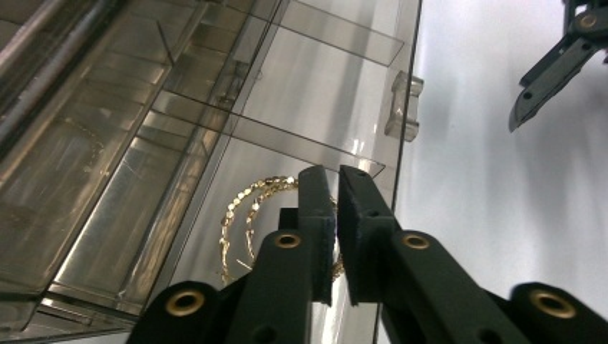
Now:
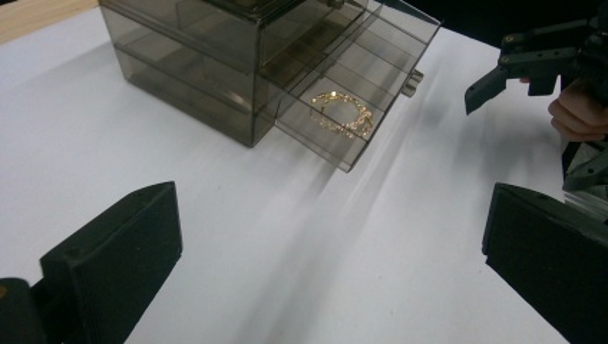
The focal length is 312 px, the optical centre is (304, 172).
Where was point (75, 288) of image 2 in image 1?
on the gripper
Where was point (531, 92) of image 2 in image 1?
[606, 59]
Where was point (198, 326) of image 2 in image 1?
out of view
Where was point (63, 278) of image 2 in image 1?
on the gripper
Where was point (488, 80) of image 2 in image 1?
[550, 73]
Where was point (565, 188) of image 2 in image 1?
out of view
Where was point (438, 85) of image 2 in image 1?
[430, 49]
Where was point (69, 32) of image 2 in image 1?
out of view
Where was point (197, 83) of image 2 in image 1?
out of view
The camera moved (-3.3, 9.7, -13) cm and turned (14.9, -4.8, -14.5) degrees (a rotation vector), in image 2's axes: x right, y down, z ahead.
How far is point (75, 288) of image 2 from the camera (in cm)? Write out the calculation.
Same point in image 1: it moves with the camera, so can't triangulate
Estimated depth ~ 5.3 cm
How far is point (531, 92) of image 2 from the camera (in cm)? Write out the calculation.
Same point in image 1: (606, 59)
Lens distortion: small
With the camera's turn undone = (606, 59) rotated by (-14.9, 4.8, 14.5) degrees = (661, 223)
Shift in y = 223 - 92 = 131 px
Pixels from centre = 223 - 172 = 51 px
Depth = (focal length * move down - pixels from centre * move ahead) / shift = (312 * 9.7 - 51 * (-13)) / 131 = (3026.4 - (-663)) / 131 = 3689.4 / 131 = 28.2 cm
